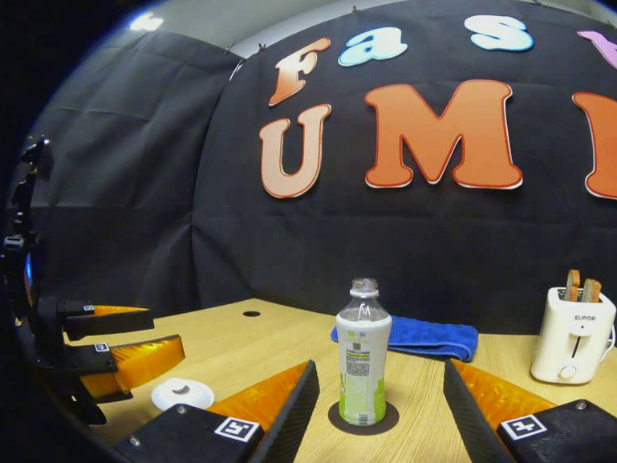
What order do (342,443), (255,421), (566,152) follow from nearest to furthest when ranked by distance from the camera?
(255,421), (342,443), (566,152)

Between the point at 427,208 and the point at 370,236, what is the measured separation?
0.150 metres

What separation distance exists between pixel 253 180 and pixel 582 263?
902 millimetres

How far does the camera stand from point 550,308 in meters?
0.221

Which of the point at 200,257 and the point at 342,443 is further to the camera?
the point at 200,257

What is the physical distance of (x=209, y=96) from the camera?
978 mm

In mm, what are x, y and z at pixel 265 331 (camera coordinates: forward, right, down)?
(540, -109, 253)

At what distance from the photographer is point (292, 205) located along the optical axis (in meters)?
0.705

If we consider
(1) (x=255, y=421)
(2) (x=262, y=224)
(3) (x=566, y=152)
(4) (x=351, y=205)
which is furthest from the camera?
(2) (x=262, y=224)

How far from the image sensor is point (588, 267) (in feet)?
0.839

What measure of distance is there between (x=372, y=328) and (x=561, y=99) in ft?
2.036

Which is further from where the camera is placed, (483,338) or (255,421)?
(483,338)

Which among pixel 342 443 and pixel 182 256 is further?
pixel 182 256

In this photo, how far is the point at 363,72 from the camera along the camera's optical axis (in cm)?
57.7

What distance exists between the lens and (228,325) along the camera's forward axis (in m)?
0.577

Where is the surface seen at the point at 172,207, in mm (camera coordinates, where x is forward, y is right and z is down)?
(897, -539, -114)

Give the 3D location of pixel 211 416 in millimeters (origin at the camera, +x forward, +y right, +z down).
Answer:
(70, -45, 77)

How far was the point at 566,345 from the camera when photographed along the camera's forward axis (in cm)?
17.4

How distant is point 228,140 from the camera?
89.6 centimetres

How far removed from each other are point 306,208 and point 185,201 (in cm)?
55.7

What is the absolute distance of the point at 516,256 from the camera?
1.203 feet

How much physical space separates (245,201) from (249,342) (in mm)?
494

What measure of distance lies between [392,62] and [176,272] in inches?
41.27
